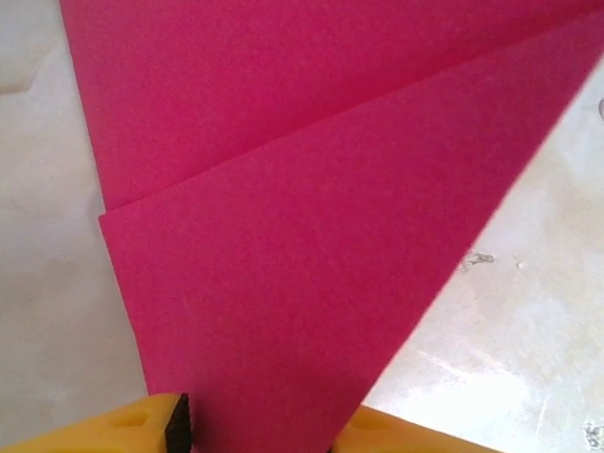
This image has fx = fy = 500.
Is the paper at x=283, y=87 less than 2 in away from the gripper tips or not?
No
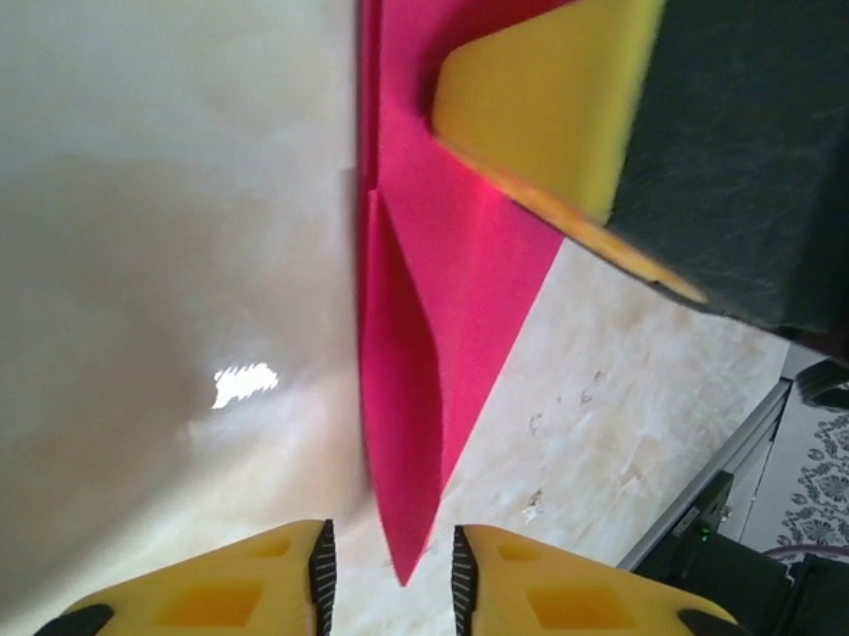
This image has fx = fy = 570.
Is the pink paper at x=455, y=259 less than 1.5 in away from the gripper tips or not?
No
